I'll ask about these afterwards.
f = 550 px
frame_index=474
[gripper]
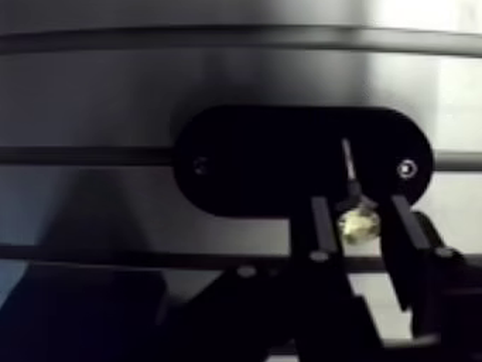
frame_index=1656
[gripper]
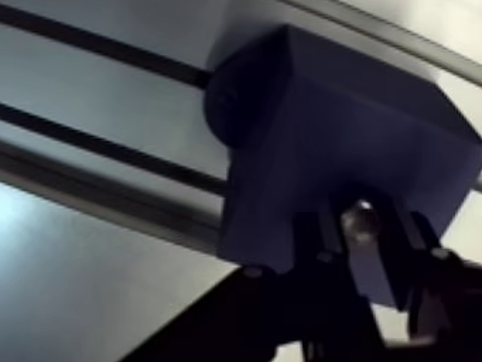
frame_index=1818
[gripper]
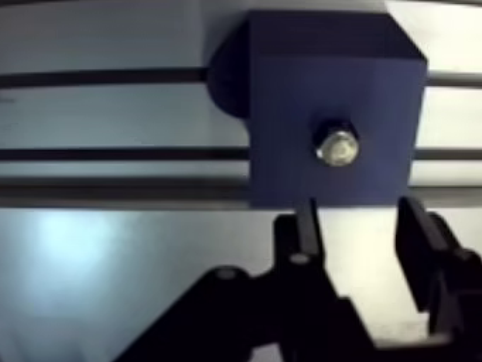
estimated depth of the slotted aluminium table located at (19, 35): 27.6cm.
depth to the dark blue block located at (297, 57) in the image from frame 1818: 21.2cm.
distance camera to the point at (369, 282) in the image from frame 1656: 19.2cm.
